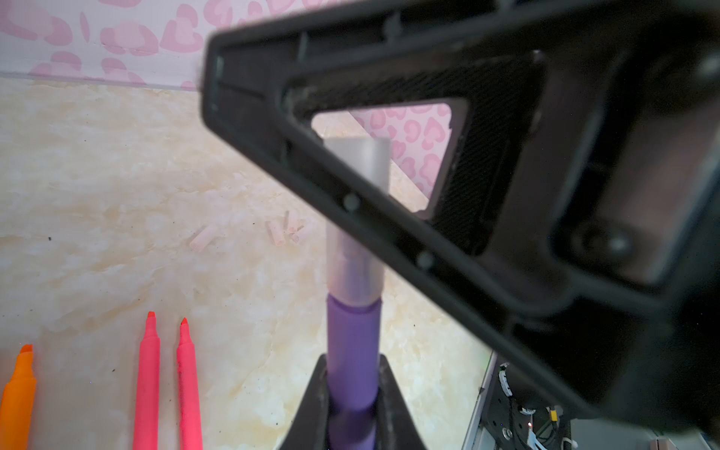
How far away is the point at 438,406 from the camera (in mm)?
350

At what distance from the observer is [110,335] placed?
23.0 cm

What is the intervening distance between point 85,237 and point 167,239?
7.0 cm

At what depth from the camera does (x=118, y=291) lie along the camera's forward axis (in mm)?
253

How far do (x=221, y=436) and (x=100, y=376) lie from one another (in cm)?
11.2

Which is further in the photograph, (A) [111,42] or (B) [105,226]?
(A) [111,42]

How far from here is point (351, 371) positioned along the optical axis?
0.220 feet

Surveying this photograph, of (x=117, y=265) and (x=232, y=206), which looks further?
(x=232, y=206)

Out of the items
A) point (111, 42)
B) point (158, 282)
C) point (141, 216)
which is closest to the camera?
point (158, 282)

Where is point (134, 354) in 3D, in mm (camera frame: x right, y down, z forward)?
(-198, 112, 231)

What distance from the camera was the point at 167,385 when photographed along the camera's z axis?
229mm

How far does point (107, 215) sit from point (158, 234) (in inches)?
2.12

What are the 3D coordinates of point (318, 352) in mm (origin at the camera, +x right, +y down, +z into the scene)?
(-40, 148, 312)

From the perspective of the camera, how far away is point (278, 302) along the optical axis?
0.324 metres

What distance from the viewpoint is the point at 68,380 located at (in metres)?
0.203

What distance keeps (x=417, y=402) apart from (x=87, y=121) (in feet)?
1.880

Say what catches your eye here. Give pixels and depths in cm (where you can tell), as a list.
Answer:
- orange pen [19, 389]
- marbled beige table [116, 175]: 32.1 cm
- purple pen [353, 335]
- cap [355, 264]

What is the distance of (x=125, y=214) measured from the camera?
29.9 centimetres
